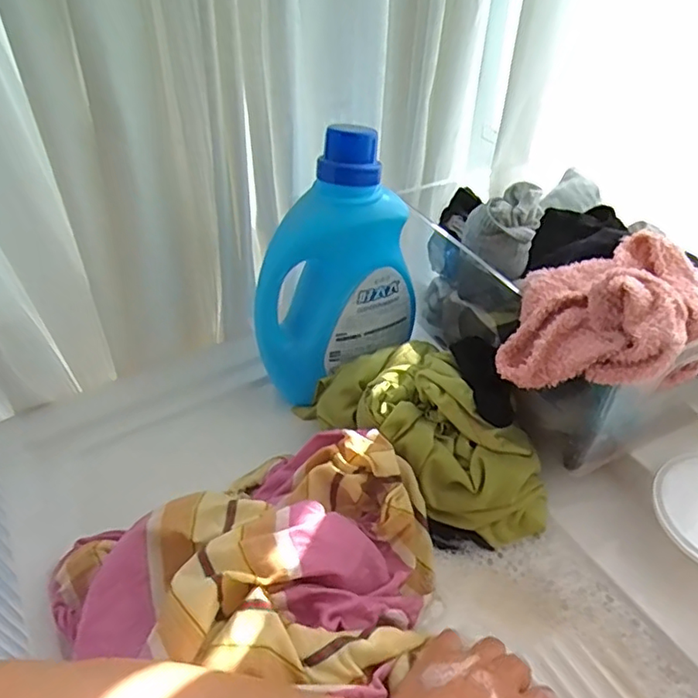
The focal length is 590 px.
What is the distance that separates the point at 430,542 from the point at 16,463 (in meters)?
0.448

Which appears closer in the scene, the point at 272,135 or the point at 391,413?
the point at 391,413

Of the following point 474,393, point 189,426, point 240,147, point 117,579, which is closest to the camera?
point 117,579

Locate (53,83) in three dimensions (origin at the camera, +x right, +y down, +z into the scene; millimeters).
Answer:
(-251, -225, 506)

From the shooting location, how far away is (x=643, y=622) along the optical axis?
0.482 metres

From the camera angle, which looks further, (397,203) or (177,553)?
(397,203)

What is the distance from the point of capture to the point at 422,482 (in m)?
0.530

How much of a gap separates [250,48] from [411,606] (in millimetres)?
509

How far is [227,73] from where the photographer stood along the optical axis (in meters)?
0.540

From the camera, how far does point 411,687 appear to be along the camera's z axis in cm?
38.7

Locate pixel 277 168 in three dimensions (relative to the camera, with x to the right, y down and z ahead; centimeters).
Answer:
(-7.7, -19.4, 63.9)

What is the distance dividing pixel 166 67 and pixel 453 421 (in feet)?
1.408

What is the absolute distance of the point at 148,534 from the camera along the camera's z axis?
0.452 metres

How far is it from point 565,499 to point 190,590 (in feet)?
1.211

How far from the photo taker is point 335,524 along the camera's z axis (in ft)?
1.511

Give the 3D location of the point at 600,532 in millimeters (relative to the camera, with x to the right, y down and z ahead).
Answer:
(250, 182, 580)

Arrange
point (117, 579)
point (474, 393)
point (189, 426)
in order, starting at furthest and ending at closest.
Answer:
point (189, 426), point (474, 393), point (117, 579)

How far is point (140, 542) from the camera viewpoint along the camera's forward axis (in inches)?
17.69

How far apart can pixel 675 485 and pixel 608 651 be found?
156 mm

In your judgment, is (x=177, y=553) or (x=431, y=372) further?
(x=431, y=372)

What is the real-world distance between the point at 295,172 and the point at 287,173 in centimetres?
1.0

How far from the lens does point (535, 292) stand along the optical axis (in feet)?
1.583

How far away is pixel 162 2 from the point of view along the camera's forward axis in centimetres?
54.0
